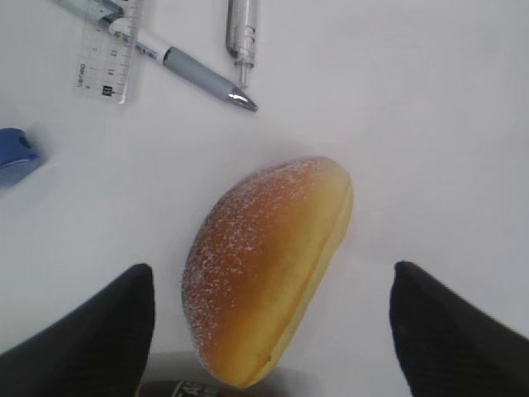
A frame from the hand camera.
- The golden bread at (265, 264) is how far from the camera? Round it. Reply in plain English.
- The photo places the golden bread at (265, 264) at a depth of 17cm.
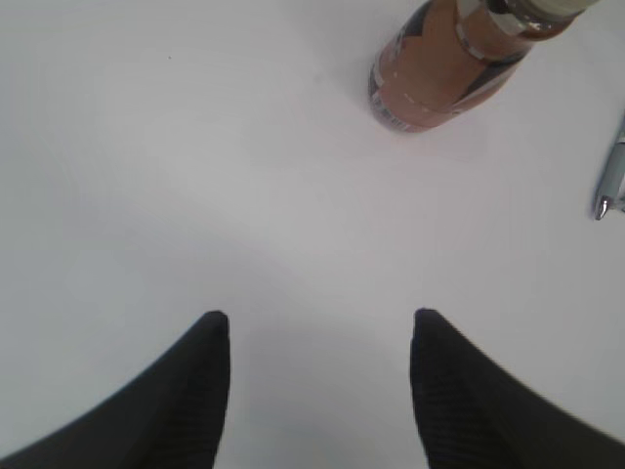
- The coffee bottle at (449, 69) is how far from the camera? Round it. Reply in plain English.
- The photo places the coffee bottle at (449, 69) at a depth of 21cm.
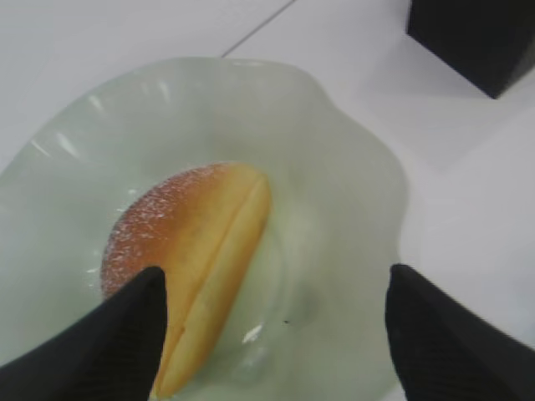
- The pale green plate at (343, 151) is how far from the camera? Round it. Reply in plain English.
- The photo places the pale green plate at (343, 151) at a depth of 23cm.
